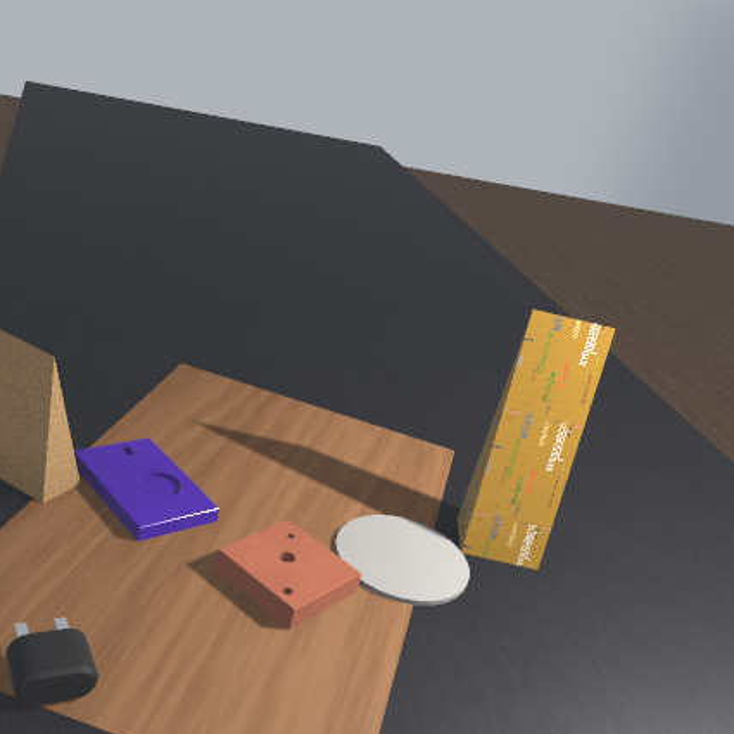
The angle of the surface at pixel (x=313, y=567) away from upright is 90 deg.
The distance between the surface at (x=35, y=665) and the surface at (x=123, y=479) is 20.8 centimeters.
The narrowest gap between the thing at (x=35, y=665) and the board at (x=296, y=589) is 11.8 centimeters.
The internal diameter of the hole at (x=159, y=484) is 3.3 centimeters.
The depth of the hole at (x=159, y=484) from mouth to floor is 0.4 centimeters.
